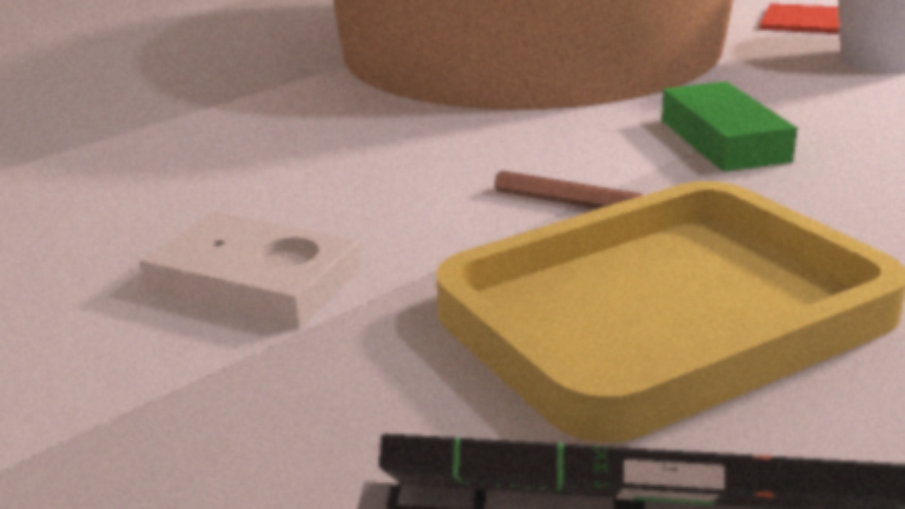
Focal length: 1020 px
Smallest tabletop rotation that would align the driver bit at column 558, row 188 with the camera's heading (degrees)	63 degrees
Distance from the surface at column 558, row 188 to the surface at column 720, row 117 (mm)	87 mm
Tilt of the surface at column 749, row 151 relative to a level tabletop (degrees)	90 degrees
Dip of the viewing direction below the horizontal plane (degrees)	29 degrees
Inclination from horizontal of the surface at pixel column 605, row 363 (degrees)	0 degrees
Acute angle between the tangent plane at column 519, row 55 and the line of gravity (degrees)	5 degrees
